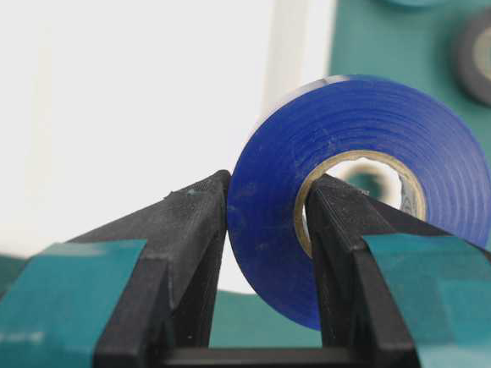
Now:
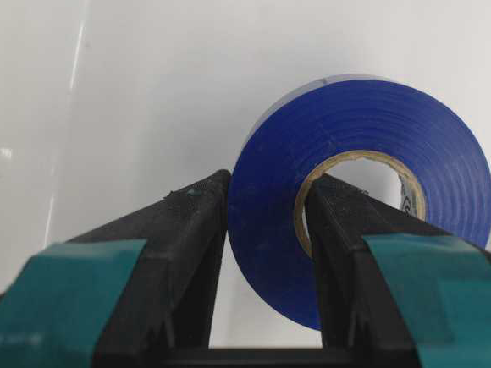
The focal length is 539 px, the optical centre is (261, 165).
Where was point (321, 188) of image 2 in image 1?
on the gripper
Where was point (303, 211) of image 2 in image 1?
moved
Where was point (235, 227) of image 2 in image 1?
moved
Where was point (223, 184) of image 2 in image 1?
on the gripper
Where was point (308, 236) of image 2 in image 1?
moved
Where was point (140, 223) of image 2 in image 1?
on the gripper
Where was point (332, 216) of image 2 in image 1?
on the gripper
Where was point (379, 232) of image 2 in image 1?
on the gripper
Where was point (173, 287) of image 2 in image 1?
on the gripper
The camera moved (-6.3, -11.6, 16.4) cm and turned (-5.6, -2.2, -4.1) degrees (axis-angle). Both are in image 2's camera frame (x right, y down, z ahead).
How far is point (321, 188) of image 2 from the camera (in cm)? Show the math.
In image 1: it moves with the camera, so can't triangulate
Depth ≈ 12.6 cm
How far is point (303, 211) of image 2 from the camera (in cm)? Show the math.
In image 1: it moved, so can't triangulate
Depth ≈ 13.6 cm
